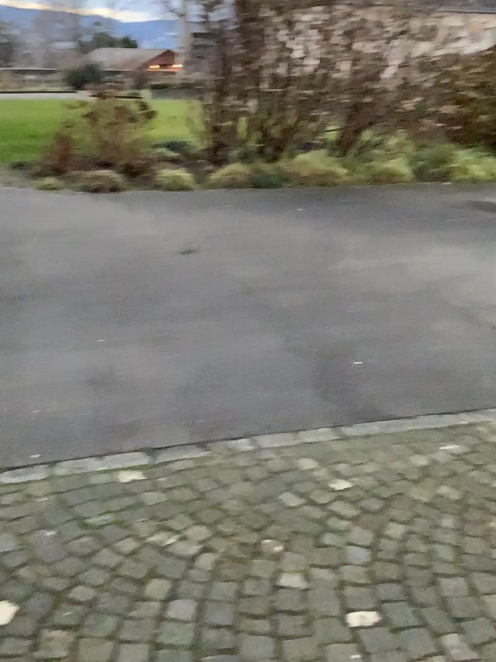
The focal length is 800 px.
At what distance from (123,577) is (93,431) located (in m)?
1.01

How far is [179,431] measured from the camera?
11.0ft

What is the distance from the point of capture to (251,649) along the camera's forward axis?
2.15 m

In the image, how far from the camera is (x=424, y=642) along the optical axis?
221cm

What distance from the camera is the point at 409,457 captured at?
3.21 metres

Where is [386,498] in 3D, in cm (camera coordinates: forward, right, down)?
(290, 50, 60)

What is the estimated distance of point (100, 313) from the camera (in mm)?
4844

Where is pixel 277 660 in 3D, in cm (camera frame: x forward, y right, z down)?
(212, 8, 86)

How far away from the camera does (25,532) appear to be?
2.62 metres

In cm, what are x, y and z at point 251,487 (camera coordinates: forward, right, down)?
(294, 1, 57)

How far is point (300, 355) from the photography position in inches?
168

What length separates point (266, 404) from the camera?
365 centimetres

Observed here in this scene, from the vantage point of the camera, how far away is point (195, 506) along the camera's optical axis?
110 inches
